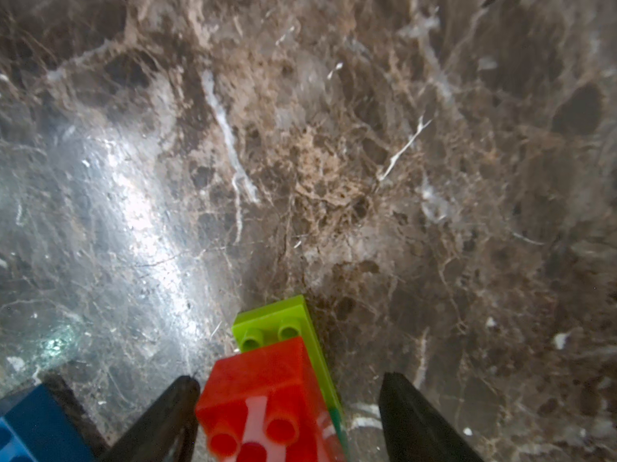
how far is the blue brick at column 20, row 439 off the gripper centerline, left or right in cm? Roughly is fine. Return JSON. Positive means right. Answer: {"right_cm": -12}
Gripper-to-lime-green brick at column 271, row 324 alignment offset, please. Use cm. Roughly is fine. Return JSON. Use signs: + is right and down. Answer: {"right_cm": -1, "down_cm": -1}
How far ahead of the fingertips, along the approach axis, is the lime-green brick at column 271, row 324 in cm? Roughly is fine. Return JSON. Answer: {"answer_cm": 2}
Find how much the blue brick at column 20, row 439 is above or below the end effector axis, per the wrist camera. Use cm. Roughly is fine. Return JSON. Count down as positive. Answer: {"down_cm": 4}
